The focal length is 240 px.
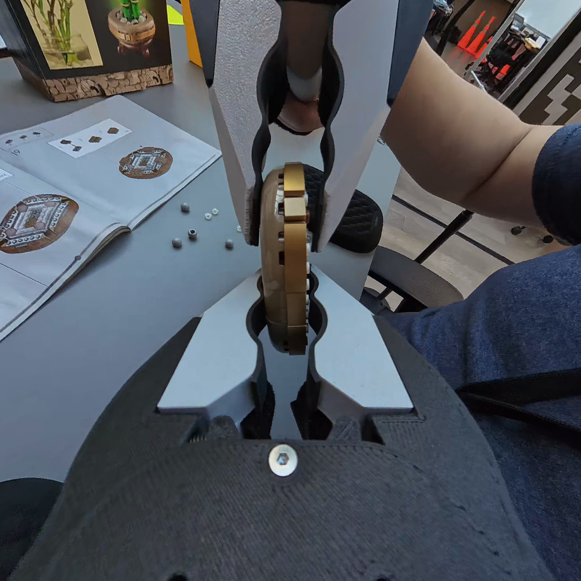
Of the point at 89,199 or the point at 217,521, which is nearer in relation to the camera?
the point at 217,521

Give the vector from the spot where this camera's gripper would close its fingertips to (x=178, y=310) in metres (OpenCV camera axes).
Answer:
(-0.110, 0.034, 0.089)

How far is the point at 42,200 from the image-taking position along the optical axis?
23.5 cm

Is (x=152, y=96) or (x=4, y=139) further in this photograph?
(x=152, y=96)

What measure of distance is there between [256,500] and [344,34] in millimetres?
150

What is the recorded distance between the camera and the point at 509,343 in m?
0.16

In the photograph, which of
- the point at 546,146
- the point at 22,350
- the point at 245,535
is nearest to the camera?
the point at 245,535

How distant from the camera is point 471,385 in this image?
0.16 m

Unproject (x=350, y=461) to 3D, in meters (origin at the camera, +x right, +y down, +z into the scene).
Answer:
(0.012, 0.035, 0.050)

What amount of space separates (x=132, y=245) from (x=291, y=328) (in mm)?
241

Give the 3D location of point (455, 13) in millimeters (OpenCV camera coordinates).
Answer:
(2037, -3429, 3014)

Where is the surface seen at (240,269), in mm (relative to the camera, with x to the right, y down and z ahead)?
(-59, -25, 287)

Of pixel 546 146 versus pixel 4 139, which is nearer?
pixel 546 146

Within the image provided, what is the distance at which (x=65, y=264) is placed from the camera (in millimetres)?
222

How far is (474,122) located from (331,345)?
0.28 meters

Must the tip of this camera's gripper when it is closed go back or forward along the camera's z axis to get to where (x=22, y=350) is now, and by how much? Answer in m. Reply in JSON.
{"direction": "forward", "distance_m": 0.037}

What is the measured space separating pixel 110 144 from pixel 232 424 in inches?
15.87

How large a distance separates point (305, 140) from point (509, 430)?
0.50 m

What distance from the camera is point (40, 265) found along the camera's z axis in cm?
21.7

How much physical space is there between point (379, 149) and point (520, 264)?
1.471 ft

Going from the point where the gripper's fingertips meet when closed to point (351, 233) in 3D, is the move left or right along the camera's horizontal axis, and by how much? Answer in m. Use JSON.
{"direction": "right", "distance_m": 0.088}

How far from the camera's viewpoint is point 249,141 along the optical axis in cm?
9.9

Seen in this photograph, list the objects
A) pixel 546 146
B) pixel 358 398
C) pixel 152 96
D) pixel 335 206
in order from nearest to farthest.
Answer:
pixel 358 398 < pixel 335 206 < pixel 546 146 < pixel 152 96

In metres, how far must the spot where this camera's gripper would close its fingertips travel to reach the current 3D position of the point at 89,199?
0.26

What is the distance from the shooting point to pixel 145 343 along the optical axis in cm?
21.9

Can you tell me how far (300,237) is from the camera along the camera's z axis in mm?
88

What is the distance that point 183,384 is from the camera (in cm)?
7.0
